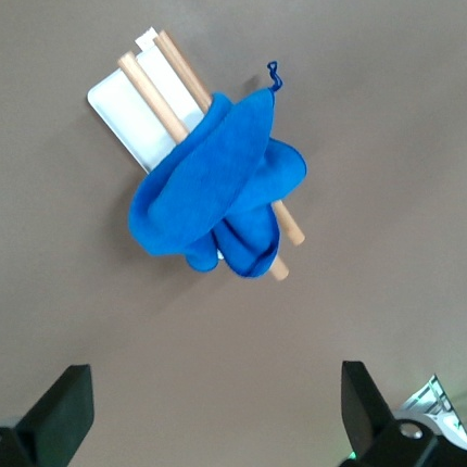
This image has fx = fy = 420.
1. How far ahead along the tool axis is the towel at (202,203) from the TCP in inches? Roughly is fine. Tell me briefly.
Something like 7 inches.
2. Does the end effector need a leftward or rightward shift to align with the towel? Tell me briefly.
Left!
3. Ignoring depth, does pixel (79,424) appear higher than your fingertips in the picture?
No.
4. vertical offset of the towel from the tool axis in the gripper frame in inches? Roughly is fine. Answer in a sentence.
Go 2 inches up.
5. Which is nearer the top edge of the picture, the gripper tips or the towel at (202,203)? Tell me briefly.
The towel at (202,203) is closer to the top edge than the gripper tips.
